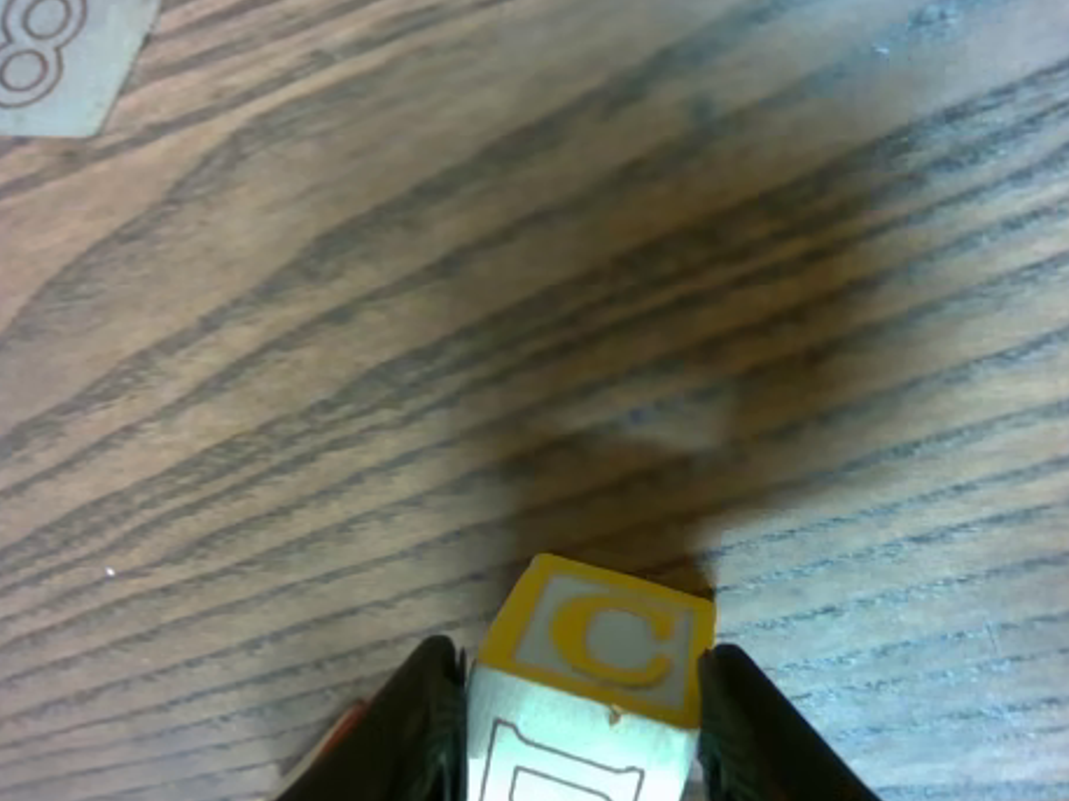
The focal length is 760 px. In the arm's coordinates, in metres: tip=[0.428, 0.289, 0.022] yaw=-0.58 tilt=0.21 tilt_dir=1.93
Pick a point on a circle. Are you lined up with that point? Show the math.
Circle: at (26, 66)
Where the gripper would land: (600, 681)
Offset right in the picture ≈ -0.078 m
Offset up in the picture ≈ 0.075 m
Picture right, in the arm's axes = (cos(yaw), sin(yaw)) = (cos(-0.58), sin(-0.58)) = (0.836, -0.548)
Picture up, in the arm's axes = (-sin(yaw), cos(yaw)) = (0.548, 0.836)
Move = offset right * picture right + offset up * picture up = -0.078 * (0.836, -0.548) + 0.075 * (0.548, 0.836) = (-0.024, 0.105) m
Target = tip + move = (0.428, 0.289) + (-0.024, 0.105) = (0.404, 0.394) m
Distance to move = sqrt((-0.024)^2 + 0.105^2) = 0.108 m
Lined up (within 0.02 m)? 0.108 >= 0.02, so no
